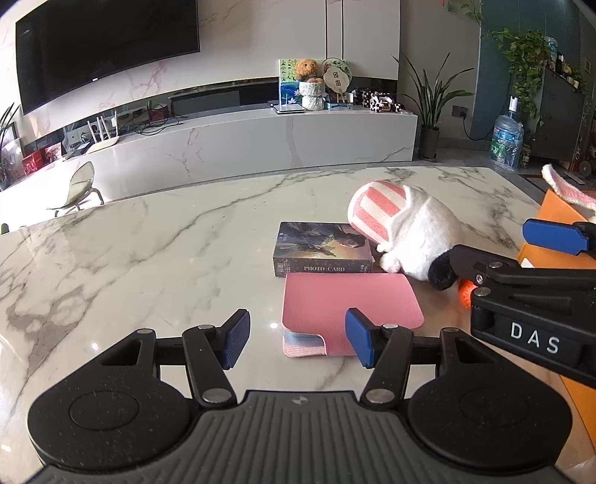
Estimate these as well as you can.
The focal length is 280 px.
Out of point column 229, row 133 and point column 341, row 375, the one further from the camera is point column 229, row 133.
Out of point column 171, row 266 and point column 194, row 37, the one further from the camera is point column 194, row 37.
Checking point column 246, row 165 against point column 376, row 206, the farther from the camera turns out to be point column 246, row 165.
